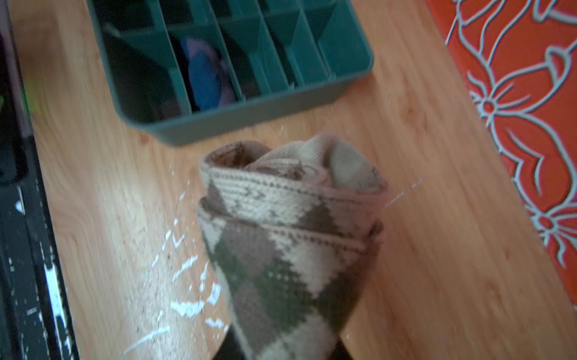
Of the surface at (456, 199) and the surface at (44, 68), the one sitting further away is the surface at (456, 199).
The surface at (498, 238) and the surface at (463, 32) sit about thirty-eight centimetres from each other.
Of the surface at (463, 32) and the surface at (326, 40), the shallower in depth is the surface at (326, 40).
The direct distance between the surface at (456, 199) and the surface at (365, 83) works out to twenty-five centimetres.
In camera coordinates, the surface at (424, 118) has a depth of thirty-eight centimetres.
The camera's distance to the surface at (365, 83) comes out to thirty-seven centimetres.
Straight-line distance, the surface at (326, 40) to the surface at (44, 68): forty centimetres.
